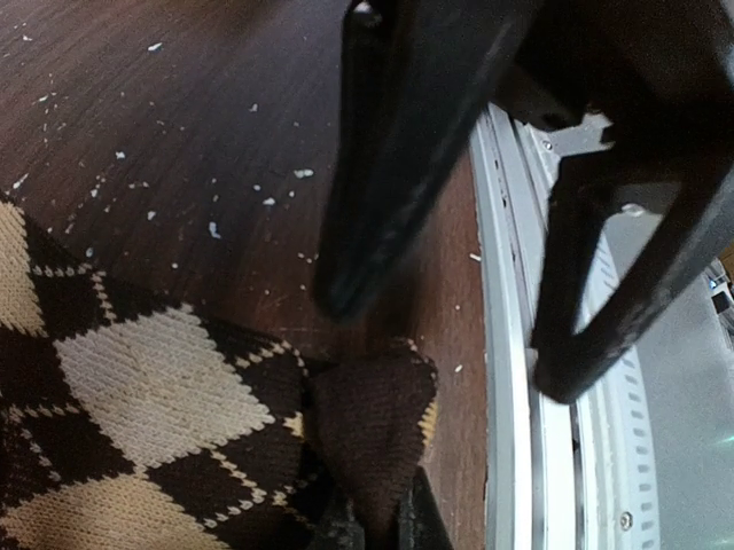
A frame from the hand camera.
Seen from the camera, of pixel [580, 237] and the metal rail at [510, 378] the further one is the metal rail at [510, 378].
The distance between the camera and pixel [268, 534] comes out to 75 mm.
In this image, the depth of pixel [608, 457] is roughly 154 mm.
Between pixel [518, 378] and pixel [122, 383], the one more in the foreground is pixel [122, 383].
Of the two, pixel [343, 131] and pixel [186, 242], the one nearest the camera is pixel [343, 131].
